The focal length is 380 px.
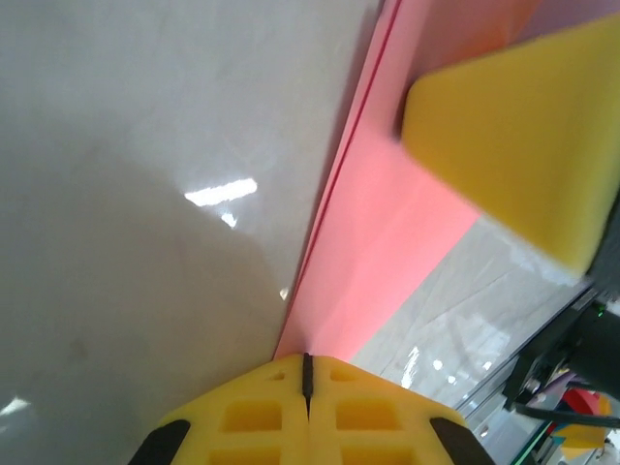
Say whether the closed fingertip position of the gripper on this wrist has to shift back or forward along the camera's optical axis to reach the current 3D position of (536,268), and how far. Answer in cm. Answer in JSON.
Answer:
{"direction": "forward", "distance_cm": 10.5}

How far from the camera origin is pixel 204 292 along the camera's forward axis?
0.215ft

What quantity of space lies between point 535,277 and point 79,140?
222 mm

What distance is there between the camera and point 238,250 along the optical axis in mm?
66

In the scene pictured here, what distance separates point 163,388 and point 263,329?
0.022m

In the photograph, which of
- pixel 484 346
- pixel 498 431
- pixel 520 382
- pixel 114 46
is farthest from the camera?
pixel 498 431

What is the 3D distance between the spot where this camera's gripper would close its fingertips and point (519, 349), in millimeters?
233

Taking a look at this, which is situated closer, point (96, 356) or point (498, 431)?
point (96, 356)

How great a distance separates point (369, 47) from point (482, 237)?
3.63 inches

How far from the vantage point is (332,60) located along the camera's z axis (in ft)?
0.199

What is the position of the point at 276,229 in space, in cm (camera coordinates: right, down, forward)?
(-0.5, -0.1, 6.9)

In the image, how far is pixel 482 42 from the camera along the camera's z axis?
0.082 m

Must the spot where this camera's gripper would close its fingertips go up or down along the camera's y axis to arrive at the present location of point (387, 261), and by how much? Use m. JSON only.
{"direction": "up", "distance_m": 0.028}

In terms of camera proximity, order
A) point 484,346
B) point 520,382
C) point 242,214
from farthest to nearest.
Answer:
point 520,382 → point 484,346 → point 242,214

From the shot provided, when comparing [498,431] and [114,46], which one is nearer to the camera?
[114,46]

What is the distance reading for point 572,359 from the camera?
315 mm

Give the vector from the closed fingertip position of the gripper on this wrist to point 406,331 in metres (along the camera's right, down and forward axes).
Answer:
(0.033, -0.002, 0.034)

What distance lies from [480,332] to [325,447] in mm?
153

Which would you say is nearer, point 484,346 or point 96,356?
point 96,356

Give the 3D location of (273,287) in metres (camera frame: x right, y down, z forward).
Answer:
(-0.006, 0.011, 0.076)

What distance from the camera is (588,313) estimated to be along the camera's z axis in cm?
31.5

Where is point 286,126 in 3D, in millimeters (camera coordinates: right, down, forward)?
(-3, -17, 61)

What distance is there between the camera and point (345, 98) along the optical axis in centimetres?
6.6

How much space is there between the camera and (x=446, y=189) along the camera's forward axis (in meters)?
0.101

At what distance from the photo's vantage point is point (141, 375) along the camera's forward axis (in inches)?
2.55

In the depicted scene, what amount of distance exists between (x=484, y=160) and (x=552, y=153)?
10 millimetres

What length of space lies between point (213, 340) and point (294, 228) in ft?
0.086
